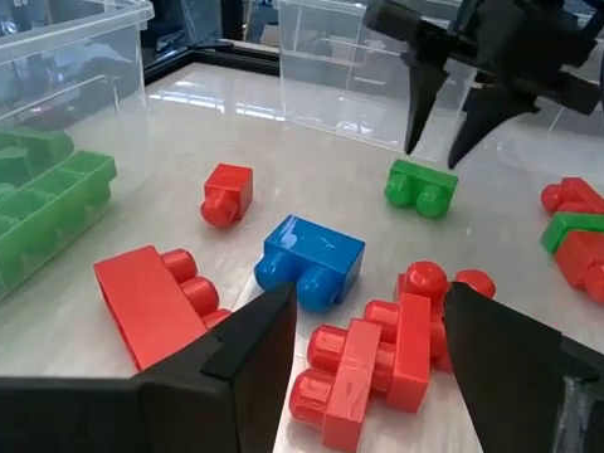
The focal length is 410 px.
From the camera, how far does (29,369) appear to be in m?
0.240

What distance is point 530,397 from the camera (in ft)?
0.205

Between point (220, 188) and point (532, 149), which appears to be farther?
point (532, 149)

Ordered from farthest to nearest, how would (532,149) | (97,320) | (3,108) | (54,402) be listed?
1. (532,149)
2. (97,320)
3. (3,108)
4. (54,402)

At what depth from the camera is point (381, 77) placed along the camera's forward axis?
0.440 meters

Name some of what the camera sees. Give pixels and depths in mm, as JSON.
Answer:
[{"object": "loose green block", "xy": [422, 189], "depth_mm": 377}]

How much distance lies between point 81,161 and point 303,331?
20.4 centimetres

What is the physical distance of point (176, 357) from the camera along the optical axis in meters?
0.067

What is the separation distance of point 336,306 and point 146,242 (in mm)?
161

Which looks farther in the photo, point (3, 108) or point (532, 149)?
point (532, 149)

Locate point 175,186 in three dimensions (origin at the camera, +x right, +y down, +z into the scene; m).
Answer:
(-0.121, -0.038, 0.396)

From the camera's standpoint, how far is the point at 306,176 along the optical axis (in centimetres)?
42.7

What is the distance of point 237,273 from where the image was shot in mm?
312

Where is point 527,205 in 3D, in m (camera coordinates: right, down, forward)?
(0.240, -0.022, 0.421)

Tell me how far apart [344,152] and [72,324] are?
325mm

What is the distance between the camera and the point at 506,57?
0.258m

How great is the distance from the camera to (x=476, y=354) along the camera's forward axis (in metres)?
0.081

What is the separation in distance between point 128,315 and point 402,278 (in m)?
0.178
